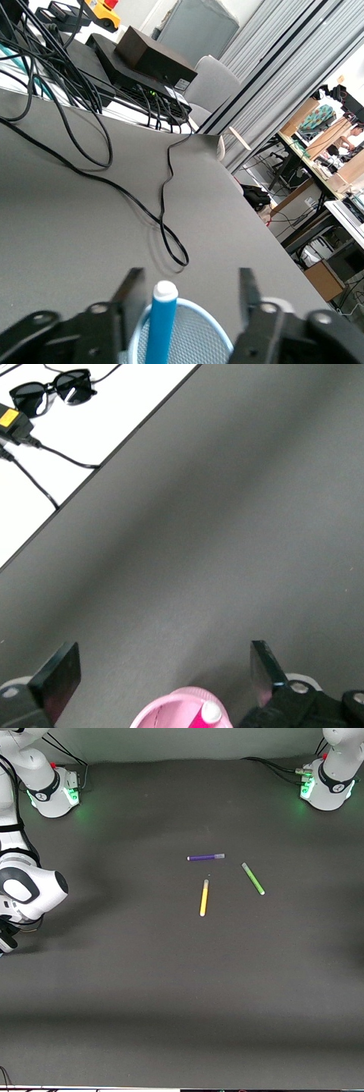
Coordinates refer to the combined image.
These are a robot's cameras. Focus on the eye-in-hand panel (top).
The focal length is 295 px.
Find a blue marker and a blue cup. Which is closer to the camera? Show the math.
Blue marker: at (162, 322), depth: about 13.6 cm
Blue cup: at (196, 333), depth: about 23.2 cm
Depths: 13.6 < 23.2
Closer: blue marker
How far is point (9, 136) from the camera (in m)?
0.348
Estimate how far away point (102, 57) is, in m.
0.665
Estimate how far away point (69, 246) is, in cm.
30.0
